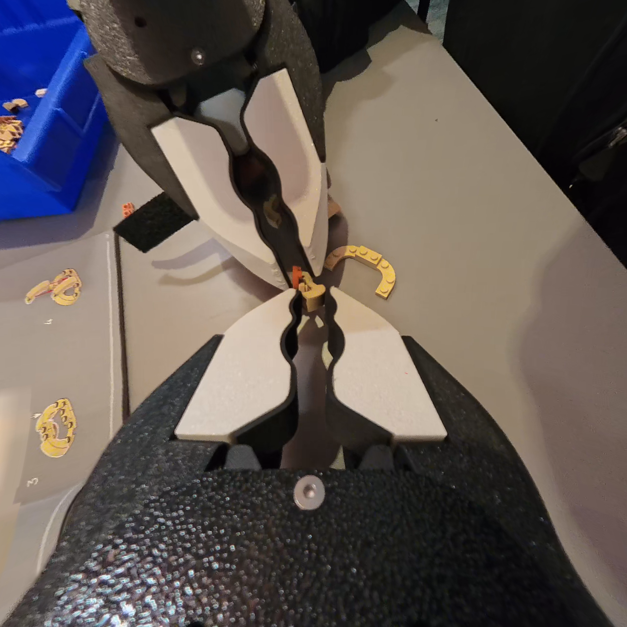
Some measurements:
[INFO] depth reading for the surface at (236, 225): 13cm
[INFO] viewer distance to the surface at (145, 60): 11cm
[INFO] proximity winner the surface at (61, 477) vs the surface at (88, 374): the surface at (61, 477)
[INFO] 3D dist the surface at (298, 384) to the surface at (145, 60): 16cm
[INFO] the surface at (321, 239) range from camera: 14cm
